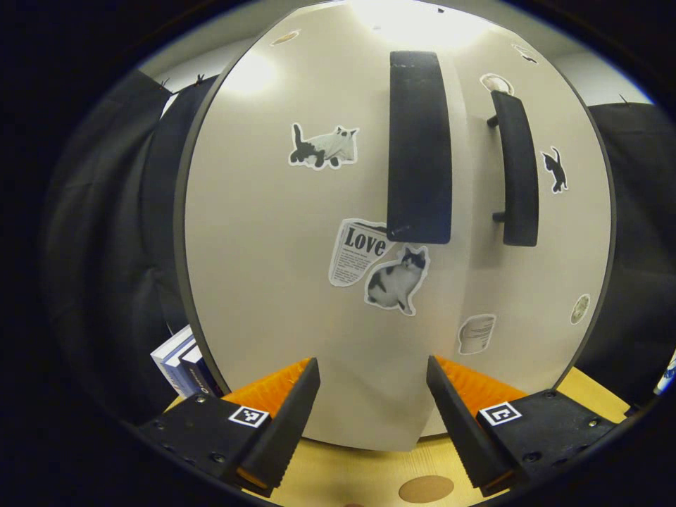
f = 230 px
Q1. how far past the spot at (346, 191) is the spot at (343, 424), depth-wise
Use centimetres. Digits only.
A1. 5.3

